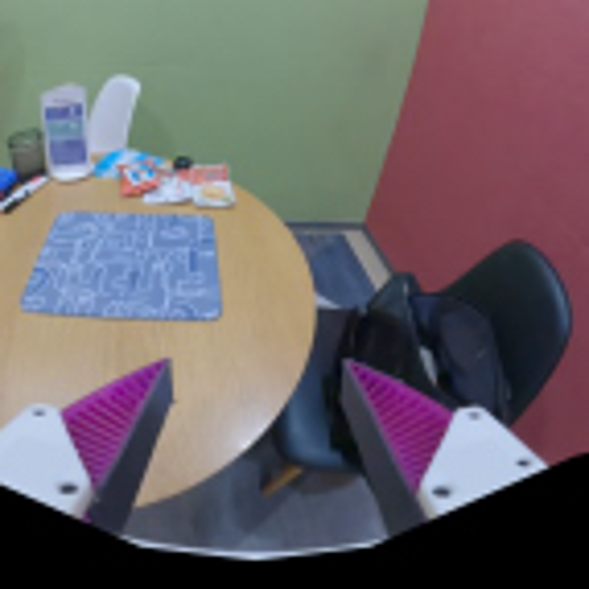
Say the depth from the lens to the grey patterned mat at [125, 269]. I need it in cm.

Around 51.1 centimetres

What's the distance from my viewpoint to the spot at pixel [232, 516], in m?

Around 0.914 metres

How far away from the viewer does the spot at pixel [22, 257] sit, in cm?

Around 46.7 centimetres

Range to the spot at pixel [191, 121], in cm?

Around 137.4 centimetres

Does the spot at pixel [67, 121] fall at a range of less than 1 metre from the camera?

Yes

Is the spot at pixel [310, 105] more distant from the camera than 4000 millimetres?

No

